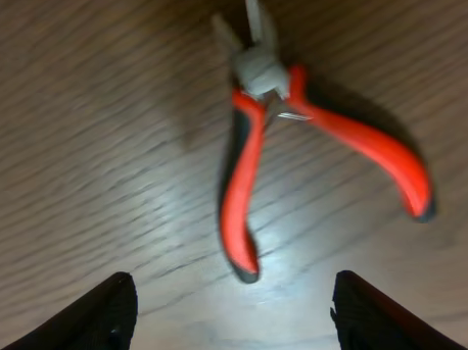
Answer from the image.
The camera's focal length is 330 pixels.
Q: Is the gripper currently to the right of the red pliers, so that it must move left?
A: no
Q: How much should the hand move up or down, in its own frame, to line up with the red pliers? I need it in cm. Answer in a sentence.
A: In the eye-in-hand camera, the up/down gap between the gripper's aim and the red pliers is 5.6 centimetres up.
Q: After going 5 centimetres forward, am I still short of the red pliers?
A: no
